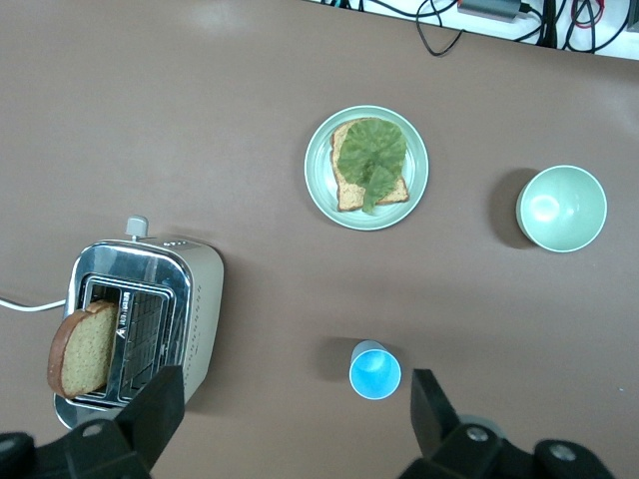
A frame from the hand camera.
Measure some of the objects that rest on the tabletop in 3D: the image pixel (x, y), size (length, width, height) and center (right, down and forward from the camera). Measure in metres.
1. blue cup: [374, 373]; [0.080, 0.076, 0.075]; [0.087, 0.201, 0.619] m
2. light green plate: [319, 180]; [0.199, 0.198, 0.018]; [0.076, -0.116, 0.639] m

